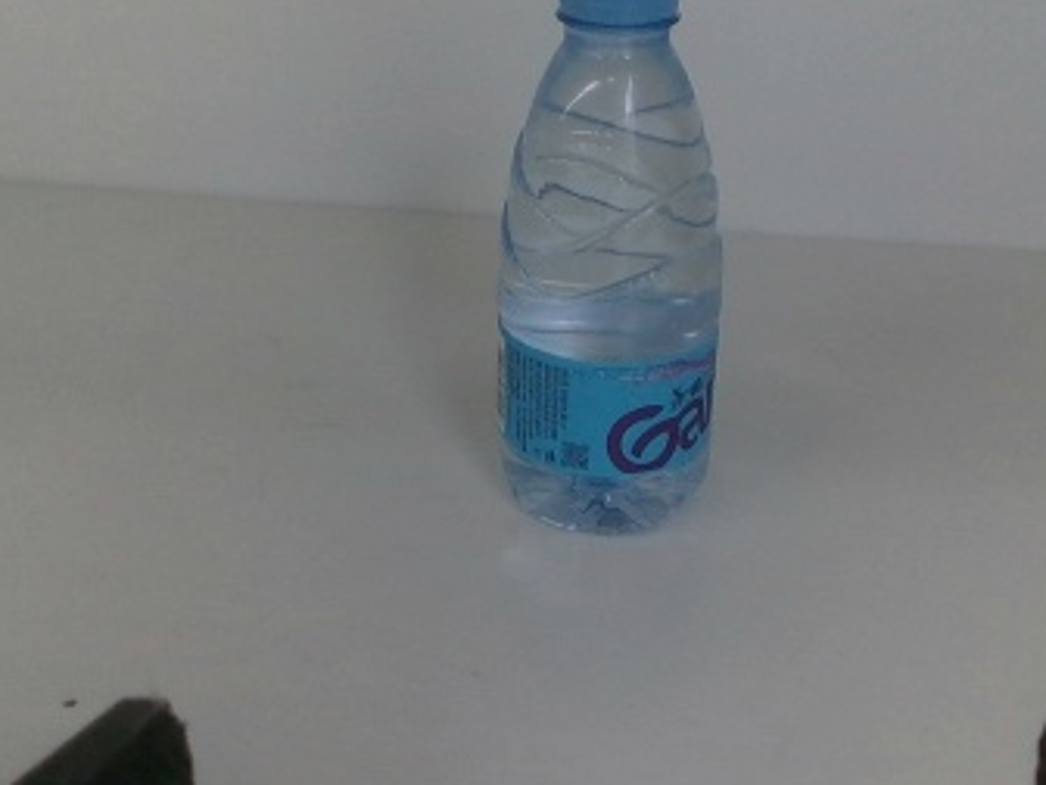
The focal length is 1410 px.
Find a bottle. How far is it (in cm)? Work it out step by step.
Pixel: (611, 291)
Endpoints: (502, 239), (717, 239)
Size in the image = 717 - 502 = 215 px
Real size: about 6.1 cm
Distance from the camera = focal length * real size / size in the image = 1410 * 6.1 / 215 = 40.0 cm
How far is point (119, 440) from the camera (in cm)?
46.9
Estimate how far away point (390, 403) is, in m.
0.495
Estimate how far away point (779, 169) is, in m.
0.623
